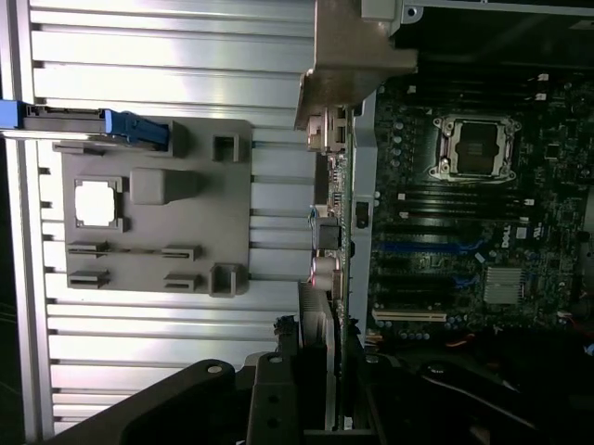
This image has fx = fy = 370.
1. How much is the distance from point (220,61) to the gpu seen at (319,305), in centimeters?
36.2 centimeters.
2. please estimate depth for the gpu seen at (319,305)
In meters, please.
0.138 meters.
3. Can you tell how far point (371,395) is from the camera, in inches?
3.5 inches.
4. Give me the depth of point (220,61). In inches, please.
16.2 inches.
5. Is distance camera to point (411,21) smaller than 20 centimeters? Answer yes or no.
No.
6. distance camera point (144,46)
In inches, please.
16.1 inches.
